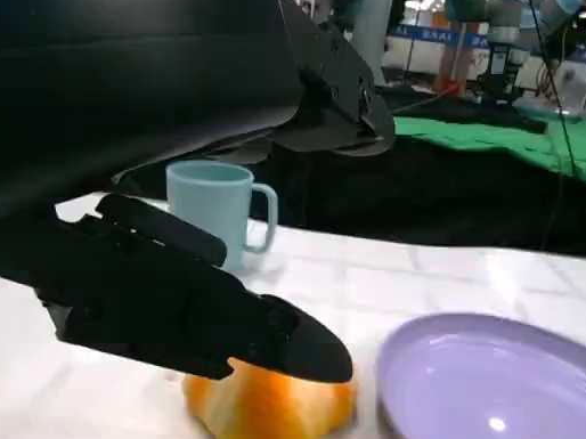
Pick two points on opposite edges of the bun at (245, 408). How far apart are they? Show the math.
Physical span ~ 9.7 cm
Edges: (184, 398), (344, 425)
Apparent span = sqrt((344 - 184)**2 + (425 - 398)**2) = 162 px
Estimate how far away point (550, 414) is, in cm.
30.2
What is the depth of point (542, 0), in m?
1.253
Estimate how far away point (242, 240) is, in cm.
42.8
